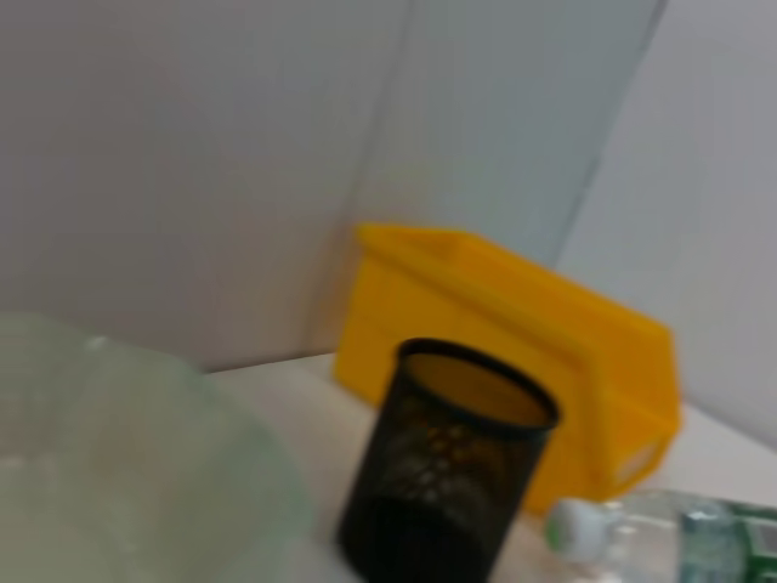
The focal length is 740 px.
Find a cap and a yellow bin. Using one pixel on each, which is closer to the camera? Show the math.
Cap: at (578, 522), depth ≈ 37.6 cm
Yellow bin: at (430, 282), depth ≈ 46.8 cm
Comparison: 37.6 < 46.8
Answer: cap
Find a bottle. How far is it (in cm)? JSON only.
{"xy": [659, 535], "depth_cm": 38.8}
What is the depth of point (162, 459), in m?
0.345
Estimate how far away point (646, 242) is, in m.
0.802
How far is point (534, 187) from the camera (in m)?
0.746
